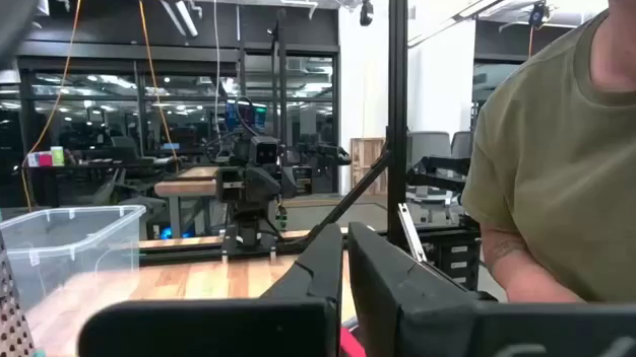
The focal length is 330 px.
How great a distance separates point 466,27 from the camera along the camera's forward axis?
13.824 ft

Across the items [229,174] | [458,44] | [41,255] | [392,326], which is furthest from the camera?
[458,44]

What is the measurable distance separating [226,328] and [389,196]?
2.724 feet

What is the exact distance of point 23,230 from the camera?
1.846 ft

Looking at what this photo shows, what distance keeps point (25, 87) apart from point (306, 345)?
18.510 ft

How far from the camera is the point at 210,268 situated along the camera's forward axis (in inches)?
28.99

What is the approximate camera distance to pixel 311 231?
85.8 centimetres

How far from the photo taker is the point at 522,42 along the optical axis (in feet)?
16.25

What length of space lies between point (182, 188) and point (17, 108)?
11.764 feet

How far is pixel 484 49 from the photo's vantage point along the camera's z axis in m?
4.88

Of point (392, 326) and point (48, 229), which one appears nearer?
point (392, 326)

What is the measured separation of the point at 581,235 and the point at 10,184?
5618 millimetres

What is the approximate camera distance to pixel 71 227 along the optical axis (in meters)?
0.63

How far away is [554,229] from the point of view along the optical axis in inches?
15.14

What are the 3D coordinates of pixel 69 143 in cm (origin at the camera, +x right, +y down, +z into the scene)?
(-325.3, -45.9, 426.6)

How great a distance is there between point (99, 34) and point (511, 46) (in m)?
5.78

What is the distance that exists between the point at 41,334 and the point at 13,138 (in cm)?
517.7

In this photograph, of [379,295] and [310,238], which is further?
[310,238]

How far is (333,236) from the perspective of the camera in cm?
9.3

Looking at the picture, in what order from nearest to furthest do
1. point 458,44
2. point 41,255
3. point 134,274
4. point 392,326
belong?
1. point 392,326
2. point 41,255
3. point 134,274
4. point 458,44

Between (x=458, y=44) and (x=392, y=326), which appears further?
(x=458, y=44)

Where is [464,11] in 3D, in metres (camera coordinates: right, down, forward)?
(1.789, -2.037, 3.993)

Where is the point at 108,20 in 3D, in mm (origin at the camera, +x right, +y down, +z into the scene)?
(-2702, -2034, 4210)
